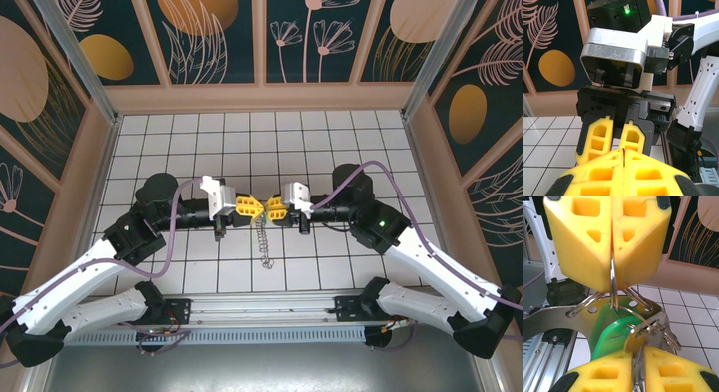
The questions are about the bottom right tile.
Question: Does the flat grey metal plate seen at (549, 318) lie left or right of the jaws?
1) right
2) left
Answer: 2

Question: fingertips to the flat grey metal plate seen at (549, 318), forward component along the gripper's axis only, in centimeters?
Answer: 1.7 cm.

